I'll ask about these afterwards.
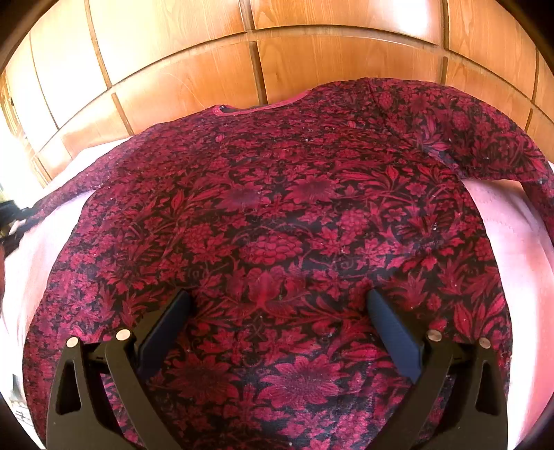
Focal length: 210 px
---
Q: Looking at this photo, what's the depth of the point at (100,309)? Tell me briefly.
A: Looks like 11.6 centimeters.
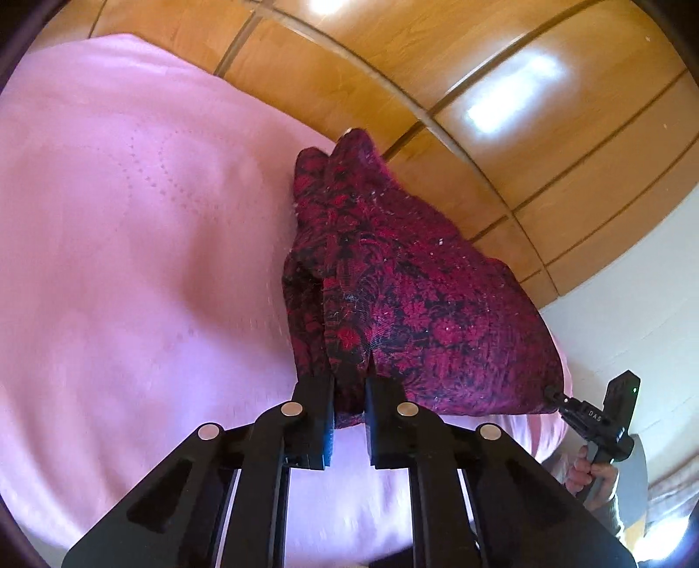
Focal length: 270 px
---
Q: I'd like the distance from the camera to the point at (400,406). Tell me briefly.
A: I'd say 8.2 centimeters.
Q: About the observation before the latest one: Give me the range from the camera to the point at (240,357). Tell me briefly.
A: It's about 8.9 centimeters away.
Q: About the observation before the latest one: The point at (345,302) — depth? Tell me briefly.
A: Approximately 10.2 centimeters.
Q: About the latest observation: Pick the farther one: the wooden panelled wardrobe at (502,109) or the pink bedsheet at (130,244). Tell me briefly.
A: The farther one is the wooden panelled wardrobe.
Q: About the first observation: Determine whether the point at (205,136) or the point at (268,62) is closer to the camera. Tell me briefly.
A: The nearer one is the point at (205,136).
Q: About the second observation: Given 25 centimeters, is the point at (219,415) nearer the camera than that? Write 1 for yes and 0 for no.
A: 1
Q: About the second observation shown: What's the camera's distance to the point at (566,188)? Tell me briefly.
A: 53.7 centimeters, roughly.
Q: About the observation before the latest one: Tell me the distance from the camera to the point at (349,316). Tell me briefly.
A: It's about 9.7 centimeters away.
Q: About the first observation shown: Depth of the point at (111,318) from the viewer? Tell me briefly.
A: Estimated at 11.0 centimeters.
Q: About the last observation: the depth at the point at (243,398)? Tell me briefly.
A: The depth is 12.6 centimeters.
